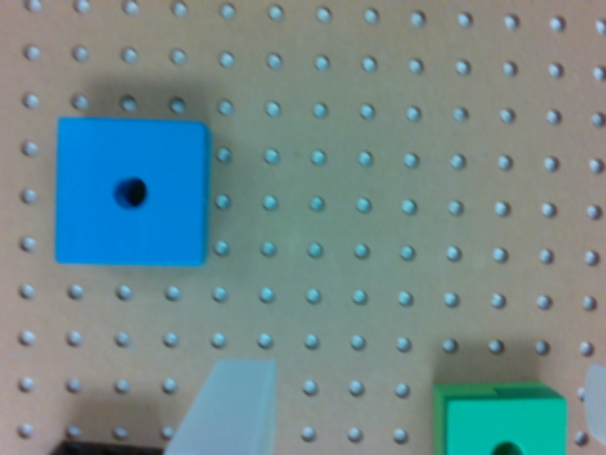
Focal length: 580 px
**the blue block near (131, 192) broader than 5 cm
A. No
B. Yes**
B.

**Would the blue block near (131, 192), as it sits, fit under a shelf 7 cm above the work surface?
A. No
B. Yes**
B.

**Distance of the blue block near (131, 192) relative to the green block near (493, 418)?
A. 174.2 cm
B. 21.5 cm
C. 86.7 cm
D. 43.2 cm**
B.

